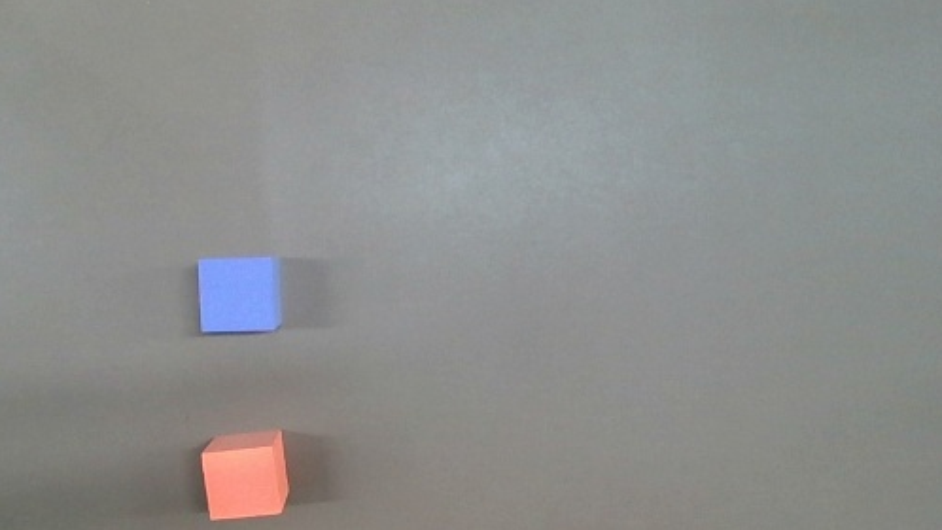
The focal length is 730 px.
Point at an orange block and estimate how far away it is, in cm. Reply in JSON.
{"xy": [241, 464], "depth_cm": 62.5}
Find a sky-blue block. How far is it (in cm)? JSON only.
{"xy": [237, 288], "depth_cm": 59.9}
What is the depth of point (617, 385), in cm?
67.1
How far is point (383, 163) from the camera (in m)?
0.640
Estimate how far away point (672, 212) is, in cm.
64.6
